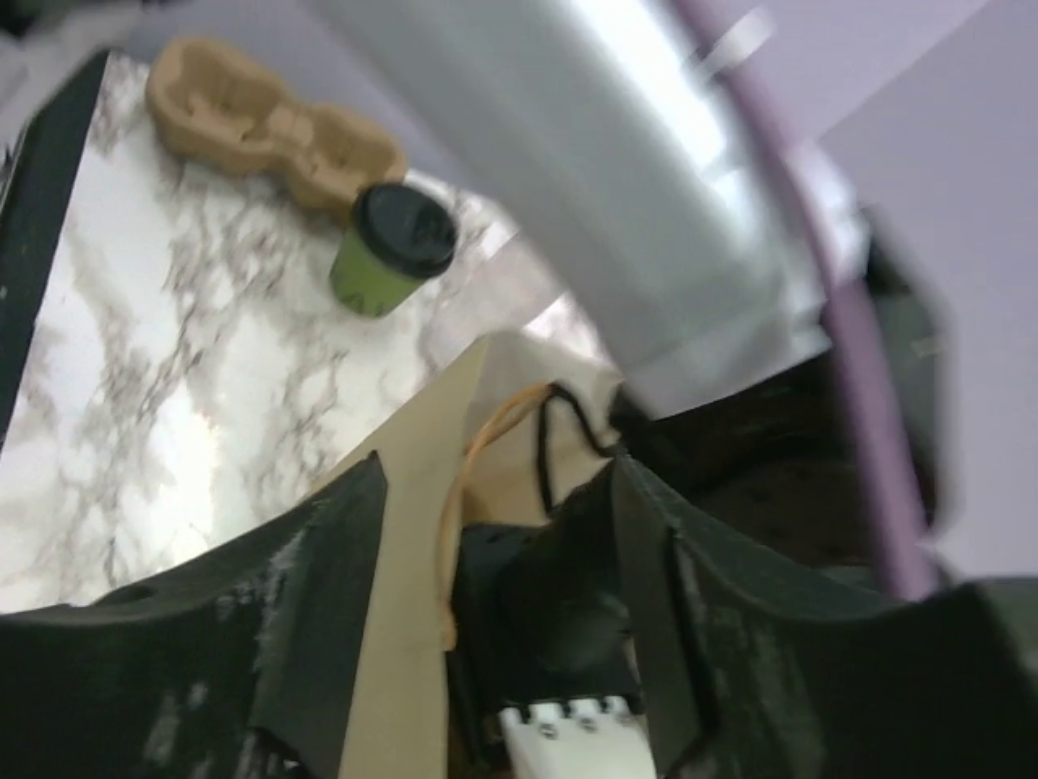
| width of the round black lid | 9 centimetres |
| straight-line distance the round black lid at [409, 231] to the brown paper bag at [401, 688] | 36 centimetres |
